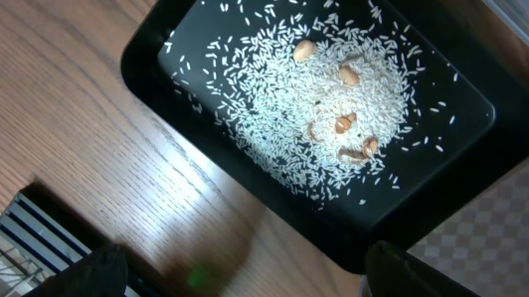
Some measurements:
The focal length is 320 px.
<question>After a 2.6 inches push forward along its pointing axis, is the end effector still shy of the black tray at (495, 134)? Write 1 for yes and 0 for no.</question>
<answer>1</answer>
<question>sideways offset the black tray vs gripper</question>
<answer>right 8 inches</answer>
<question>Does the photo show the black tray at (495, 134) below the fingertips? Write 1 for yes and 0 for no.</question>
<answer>0</answer>
